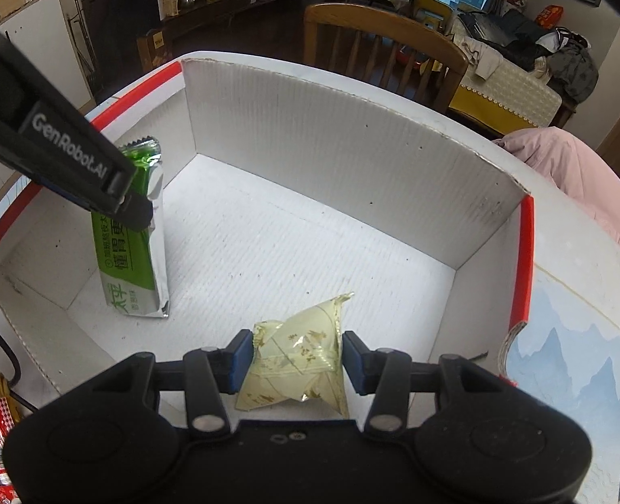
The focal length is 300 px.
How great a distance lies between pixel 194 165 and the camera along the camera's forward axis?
276 mm

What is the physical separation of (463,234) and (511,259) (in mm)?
67

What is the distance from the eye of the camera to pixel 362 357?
0.10 meters

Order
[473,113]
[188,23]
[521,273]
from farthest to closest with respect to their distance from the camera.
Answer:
[188,23]
[473,113]
[521,273]

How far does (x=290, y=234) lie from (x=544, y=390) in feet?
0.92

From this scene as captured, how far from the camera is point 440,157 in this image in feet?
0.57

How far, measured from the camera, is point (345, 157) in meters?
0.21

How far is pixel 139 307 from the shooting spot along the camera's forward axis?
0.18 metres

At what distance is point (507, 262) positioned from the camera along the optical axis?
148 mm

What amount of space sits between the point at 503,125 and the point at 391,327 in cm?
181.9

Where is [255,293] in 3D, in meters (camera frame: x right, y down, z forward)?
(-0.040, 0.030, 0.218)

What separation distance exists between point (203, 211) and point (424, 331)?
209mm

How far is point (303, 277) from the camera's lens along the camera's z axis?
228 millimetres

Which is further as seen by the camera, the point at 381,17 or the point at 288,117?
the point at 381,17

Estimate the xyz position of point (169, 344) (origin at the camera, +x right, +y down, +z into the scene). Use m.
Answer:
(-0.100, 0.065, 0.191)

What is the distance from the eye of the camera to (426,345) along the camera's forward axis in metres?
0.21

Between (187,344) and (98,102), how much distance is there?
2.22m

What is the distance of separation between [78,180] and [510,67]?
185.7 cm

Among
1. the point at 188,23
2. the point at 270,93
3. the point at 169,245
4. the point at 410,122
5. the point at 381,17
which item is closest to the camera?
the point at 410,122

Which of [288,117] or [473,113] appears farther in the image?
[473,113]

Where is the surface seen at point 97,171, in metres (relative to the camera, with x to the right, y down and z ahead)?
(-0.065, -0.026, 0.074)

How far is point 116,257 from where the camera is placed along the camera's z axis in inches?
6.39

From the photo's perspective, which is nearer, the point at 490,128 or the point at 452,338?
the point at 452,338
